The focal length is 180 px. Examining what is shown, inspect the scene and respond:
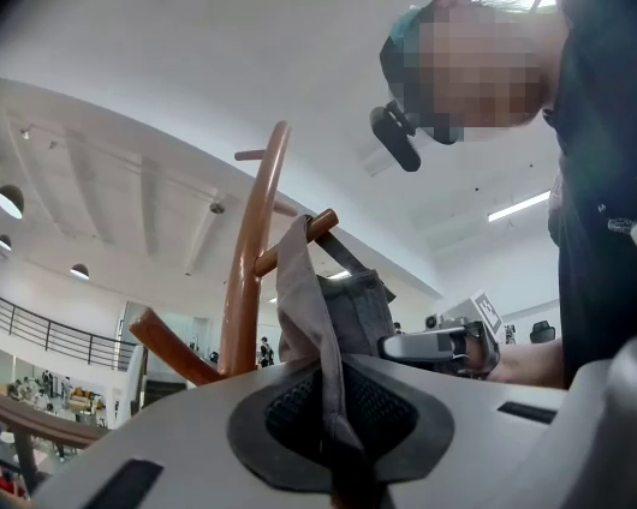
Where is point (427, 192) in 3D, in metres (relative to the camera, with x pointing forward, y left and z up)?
(2.544, -1.713, 1.023)

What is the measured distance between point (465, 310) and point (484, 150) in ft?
9.991

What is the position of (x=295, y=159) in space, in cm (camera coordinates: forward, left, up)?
(132.1, 18.8, 73.3)

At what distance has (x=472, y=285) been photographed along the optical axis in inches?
115.09

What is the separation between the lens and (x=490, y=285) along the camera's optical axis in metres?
2.667

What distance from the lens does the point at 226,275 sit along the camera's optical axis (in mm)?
5292

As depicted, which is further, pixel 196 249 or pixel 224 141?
pixel 196 249

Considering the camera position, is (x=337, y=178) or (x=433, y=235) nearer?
(x=337, y=178)

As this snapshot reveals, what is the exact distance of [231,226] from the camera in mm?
3455

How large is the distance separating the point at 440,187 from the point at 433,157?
0.600m

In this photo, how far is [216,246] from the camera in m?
4.025

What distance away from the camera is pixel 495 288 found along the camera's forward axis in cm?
257.8

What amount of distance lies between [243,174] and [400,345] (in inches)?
40.20

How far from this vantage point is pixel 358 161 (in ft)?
7.217

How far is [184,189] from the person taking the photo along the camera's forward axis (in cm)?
266.6

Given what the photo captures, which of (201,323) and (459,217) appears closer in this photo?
(459,217)

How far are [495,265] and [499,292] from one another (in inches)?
22.10

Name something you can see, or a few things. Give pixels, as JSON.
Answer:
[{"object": "grey cloth", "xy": [337, 309]}]
